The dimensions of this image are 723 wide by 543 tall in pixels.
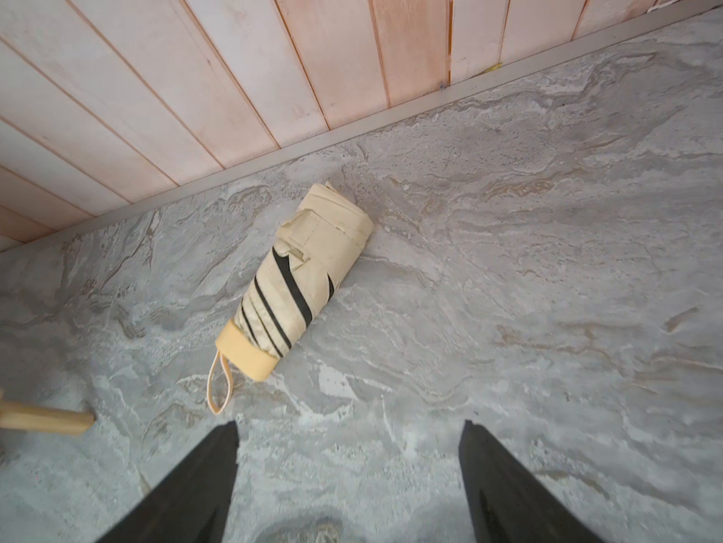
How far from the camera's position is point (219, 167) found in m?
0.365

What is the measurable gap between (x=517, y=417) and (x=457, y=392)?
0.040 meters

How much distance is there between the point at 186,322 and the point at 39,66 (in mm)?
236

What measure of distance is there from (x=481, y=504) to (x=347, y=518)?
0.571 feet

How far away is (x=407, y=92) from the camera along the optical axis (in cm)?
30.7

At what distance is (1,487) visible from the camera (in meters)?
0.298

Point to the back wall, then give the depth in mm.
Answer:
[170, 117], 299 mm

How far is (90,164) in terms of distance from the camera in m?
0.337

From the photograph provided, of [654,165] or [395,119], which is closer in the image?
[654,165]

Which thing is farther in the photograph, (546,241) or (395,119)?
(395,119)

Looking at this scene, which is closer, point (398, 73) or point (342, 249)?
point (342, 249)

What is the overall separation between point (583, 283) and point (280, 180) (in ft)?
0.929

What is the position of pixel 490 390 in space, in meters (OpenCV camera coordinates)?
(0.091, 0.078, 0.218)

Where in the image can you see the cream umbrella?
[297, 283]

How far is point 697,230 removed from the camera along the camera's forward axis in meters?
0.217

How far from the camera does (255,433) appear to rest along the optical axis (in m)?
0.249

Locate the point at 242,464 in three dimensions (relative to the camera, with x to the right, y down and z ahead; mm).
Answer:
(-97, 146, 245)

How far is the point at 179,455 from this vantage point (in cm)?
26.0

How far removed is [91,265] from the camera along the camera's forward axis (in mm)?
357
